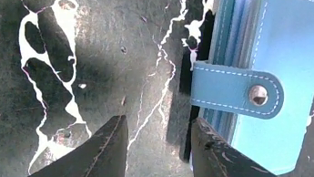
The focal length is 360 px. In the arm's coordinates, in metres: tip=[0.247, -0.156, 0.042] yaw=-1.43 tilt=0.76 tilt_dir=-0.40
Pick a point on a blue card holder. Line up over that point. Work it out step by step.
Blue card holder: pixel (279, 85)
Spot straight below the gripper: (128, 103)
Offset right in the image ≈ 0.055 m
Offset up in the image ≈ 0.014 m
Image right, in the arm's axes = (cos(yaw), sin(yaw)) = (cos(-1.43), sin(-1.43)) = (0.140, -0.990)
Image up, in the arm's axes = (-sin(yaw), cos(yaw)) = (0.990, 0.140)
Move = offset right × image right + offset up × image up = 0.055 × (0.140, -0.990) + 0.014 × (0.990, 0.140) = (0.022, -0.052) m
New position = tip + move = (0.247, -0.156) + (0.022, -0.052) = (0.269, -0.208) m
Length of the move = √(0.022² + (-0.052)²) = 0.056 m
Lined up before moving (within 0.02 m)? 0.056 ≥ 0.02, so no
